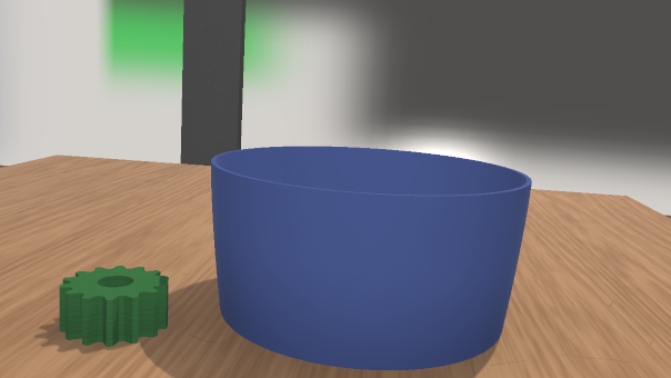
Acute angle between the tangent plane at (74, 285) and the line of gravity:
87 degrees
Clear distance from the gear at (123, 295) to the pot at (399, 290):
21 millimetres
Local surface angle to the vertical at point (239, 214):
4 degrees
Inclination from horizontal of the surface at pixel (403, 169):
87 degrees
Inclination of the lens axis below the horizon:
10 degrees
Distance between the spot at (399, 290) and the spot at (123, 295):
104 millimetres
